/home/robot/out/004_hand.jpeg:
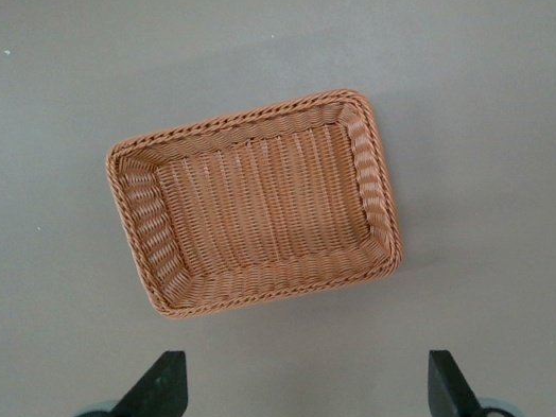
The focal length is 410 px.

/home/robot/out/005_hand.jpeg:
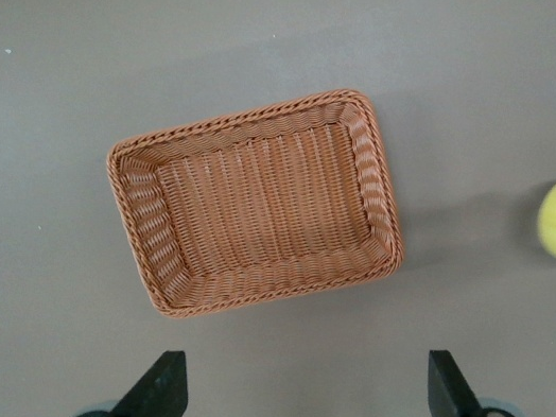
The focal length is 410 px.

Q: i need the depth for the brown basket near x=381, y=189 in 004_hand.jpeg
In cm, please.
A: 52.1
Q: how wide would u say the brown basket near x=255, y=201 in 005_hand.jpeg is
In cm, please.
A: 24.2
